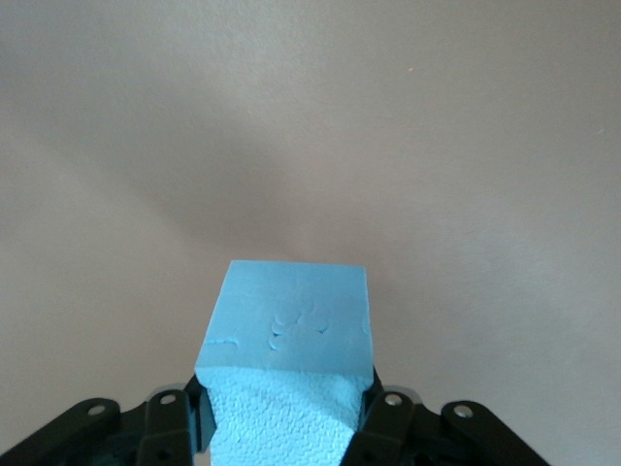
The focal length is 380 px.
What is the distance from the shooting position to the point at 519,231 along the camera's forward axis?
0.259 meters

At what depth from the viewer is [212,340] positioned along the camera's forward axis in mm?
129

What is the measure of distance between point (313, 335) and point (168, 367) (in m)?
0.218

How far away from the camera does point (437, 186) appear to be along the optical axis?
255mm

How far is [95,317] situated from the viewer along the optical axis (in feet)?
0.975

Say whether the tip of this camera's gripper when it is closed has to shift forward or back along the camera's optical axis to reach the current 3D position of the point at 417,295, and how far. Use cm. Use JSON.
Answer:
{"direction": "forward", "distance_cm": 11.1}

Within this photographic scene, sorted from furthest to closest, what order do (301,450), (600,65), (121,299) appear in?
(121,299)
(600,65)
(301,450)

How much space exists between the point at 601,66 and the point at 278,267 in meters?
0.235

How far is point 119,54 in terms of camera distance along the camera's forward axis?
0.246 meters

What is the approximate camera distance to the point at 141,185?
0.879 ft

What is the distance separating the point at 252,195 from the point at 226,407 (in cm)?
16.1

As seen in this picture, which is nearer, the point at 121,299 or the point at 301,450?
the point at 301,450

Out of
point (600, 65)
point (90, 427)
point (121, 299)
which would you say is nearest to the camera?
point (90, 427)

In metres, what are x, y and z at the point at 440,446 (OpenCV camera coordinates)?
(0.035, 0.057, 0.102)

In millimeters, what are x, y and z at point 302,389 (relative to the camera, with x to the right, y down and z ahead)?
(-4, 51, 126)

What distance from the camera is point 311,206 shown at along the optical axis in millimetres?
264

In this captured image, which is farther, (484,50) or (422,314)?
(422,314)

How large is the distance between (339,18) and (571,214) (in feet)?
0.659

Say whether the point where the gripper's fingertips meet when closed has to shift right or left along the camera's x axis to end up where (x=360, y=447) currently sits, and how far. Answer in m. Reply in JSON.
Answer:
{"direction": "right", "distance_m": 0.021}

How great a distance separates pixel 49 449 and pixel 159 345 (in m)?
0.219

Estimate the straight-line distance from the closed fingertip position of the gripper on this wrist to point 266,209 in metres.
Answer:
0.133

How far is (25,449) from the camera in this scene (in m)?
0.092

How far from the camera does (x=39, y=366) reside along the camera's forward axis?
312 millimetres

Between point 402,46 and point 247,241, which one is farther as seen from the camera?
point 247,241

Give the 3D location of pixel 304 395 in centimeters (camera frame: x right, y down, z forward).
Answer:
(-0.3, 5.3, 12.7)

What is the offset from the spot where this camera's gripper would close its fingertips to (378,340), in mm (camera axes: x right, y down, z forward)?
(60, 16, 122)

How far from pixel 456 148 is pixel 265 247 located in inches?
5.81
